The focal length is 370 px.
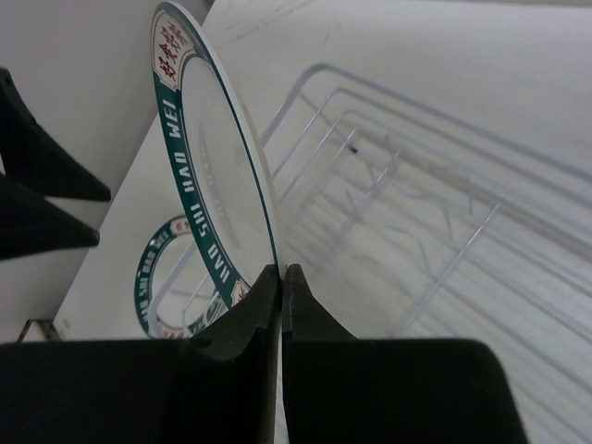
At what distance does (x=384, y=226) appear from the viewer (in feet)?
1.246

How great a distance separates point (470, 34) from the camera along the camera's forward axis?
38.1 cm

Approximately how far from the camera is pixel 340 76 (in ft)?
1.506

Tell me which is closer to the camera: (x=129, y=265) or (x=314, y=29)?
(x=314, y=29)

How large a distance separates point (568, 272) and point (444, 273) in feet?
0.306

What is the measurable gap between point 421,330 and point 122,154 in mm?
666

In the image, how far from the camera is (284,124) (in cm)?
48.9

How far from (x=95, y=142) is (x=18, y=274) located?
11.32 inches

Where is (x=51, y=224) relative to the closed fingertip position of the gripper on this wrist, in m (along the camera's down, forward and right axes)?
(-0.019, 0.106, -0.169)

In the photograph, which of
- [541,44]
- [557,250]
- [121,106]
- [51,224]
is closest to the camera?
[51,224]

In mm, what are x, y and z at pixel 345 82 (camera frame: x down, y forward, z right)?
(-176, 453, 59)

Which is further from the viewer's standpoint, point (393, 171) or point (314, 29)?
point (314, 29)

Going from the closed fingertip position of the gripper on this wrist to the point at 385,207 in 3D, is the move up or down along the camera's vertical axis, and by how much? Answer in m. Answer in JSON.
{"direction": "up", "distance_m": 0.037}

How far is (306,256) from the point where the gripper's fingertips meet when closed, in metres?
0.272

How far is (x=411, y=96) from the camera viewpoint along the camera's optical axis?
40.0cm

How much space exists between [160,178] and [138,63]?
0.851 ft

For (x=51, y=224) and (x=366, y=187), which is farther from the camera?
(x=366, y=187)

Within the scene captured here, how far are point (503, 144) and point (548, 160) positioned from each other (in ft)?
0.130

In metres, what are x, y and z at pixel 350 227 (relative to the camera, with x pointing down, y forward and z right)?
(0.003, 0.400, 0.057)

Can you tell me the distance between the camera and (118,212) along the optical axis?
2.141ft

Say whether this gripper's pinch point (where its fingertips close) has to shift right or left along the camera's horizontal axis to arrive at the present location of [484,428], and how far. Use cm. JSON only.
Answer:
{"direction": "right", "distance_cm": 2.0}

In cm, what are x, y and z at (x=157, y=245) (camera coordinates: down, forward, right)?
(3.1, 54.2, -20.8)

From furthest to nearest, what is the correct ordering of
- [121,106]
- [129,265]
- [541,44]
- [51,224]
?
1. [121,106]
2. [129,265]
3. [541,44]
4. [51,224]

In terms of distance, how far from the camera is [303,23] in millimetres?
519

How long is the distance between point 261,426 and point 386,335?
1.002 feet

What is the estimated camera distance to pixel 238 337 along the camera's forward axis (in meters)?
0.078

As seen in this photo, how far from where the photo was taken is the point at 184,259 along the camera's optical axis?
51.7 cm
